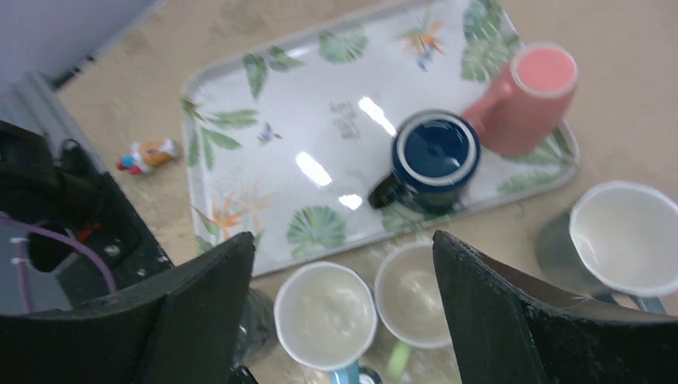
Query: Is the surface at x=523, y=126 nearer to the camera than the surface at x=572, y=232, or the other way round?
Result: surface at x=572, y=232
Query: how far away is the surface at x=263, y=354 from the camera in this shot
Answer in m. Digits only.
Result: 0.366
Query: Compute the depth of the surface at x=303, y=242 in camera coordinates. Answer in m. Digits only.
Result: 0.405
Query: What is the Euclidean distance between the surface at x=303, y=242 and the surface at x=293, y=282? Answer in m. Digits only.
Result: 0.118
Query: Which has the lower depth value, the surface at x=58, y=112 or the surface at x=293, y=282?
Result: surface at x=293, y=282
